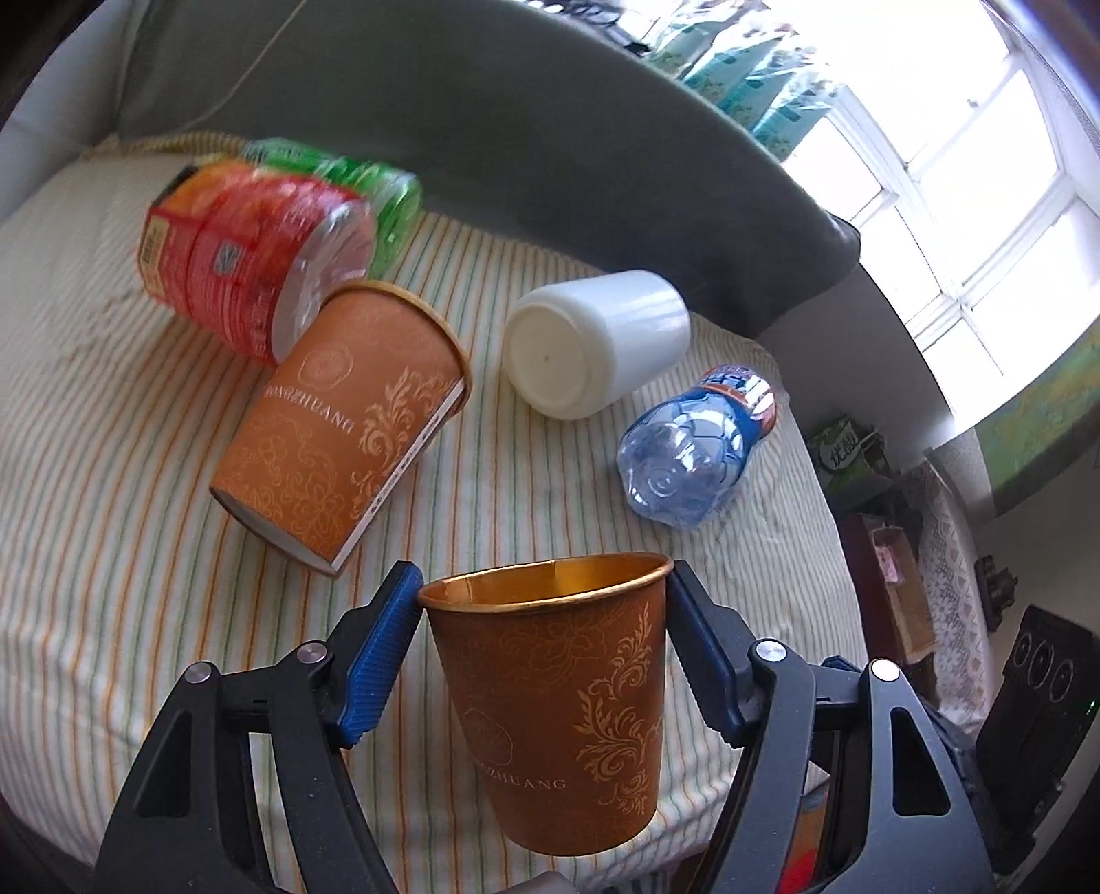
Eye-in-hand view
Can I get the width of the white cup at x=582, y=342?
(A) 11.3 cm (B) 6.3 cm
(B) 6.3 cm

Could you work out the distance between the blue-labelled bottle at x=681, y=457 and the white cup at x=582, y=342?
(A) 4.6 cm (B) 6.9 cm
(B) 6.9 cm

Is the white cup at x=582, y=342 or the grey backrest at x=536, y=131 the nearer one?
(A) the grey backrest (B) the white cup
(B) the white cup

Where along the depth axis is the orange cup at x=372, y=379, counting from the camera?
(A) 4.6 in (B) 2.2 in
(A) 4.6 in

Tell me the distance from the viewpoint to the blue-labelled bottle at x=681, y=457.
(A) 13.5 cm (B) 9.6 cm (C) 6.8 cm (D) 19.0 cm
(D) 19.0 cm

